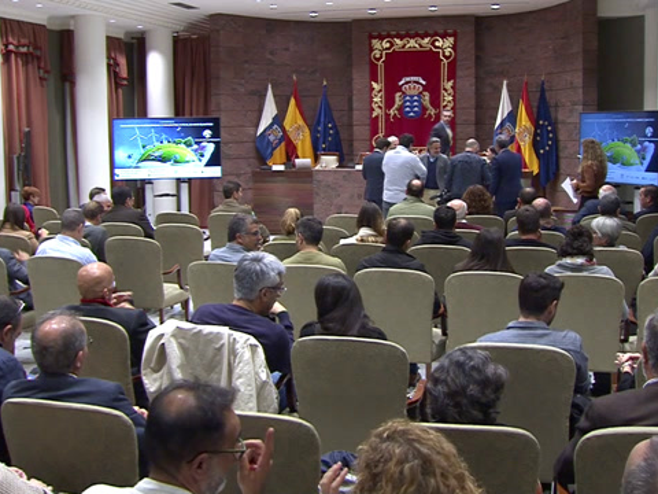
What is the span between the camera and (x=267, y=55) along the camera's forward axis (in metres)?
15.9

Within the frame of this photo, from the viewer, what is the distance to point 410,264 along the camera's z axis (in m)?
5.64

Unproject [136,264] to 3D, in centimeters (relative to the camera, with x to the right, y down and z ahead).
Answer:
(-145, 13, 691)

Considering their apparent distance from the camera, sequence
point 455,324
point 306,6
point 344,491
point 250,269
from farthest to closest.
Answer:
point 306,6 → point 455,324 → point 250,269 → point 344,491

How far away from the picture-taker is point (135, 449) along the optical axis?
2.81m

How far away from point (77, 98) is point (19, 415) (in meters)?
11.7

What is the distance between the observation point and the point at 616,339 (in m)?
5.06

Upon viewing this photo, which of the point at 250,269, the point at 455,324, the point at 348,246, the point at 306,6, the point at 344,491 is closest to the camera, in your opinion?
the point at 344,491

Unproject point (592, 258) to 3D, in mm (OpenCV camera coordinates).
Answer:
(1535, 68, 5347)

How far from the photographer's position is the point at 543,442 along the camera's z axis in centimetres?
360

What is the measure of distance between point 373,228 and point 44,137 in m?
8.49

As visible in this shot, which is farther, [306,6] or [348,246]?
[306,6]

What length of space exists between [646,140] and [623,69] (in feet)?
11.0

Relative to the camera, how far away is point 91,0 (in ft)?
41.7

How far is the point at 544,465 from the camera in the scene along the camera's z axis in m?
3.63

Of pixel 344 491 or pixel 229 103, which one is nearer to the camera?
pixel 344 491

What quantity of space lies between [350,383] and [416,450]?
71.1 inches

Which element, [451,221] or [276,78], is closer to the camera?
[451,221]

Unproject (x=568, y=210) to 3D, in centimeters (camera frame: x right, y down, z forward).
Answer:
(335, -51, 1287)

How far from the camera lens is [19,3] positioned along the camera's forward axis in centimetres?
1271

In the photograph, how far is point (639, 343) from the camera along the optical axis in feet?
17.3

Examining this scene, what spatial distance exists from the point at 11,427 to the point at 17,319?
0.92m

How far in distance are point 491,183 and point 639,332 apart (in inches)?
229
